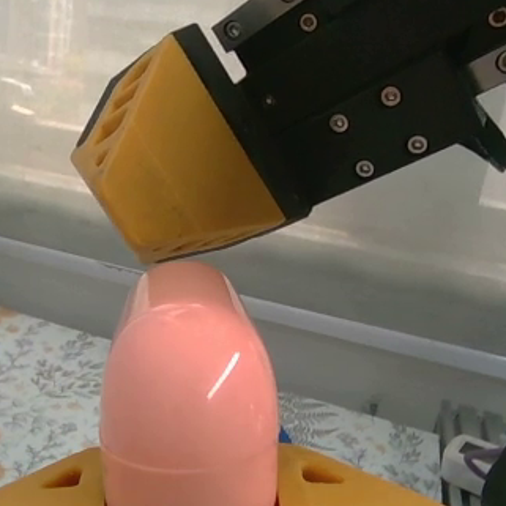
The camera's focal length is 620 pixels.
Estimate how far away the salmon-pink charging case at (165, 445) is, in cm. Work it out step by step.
Physical span ≈ 2.0 cm
Endpoints: (101, 445), (276, 445)
Span in pixels = 276 - 101 = 175 px
Depth = focal length · physical span / span in pixels = 620 · 2.0 / 175 = 7.1 cm
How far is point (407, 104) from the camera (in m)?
0.16
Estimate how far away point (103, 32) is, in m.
0.83
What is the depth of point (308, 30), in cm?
17.1
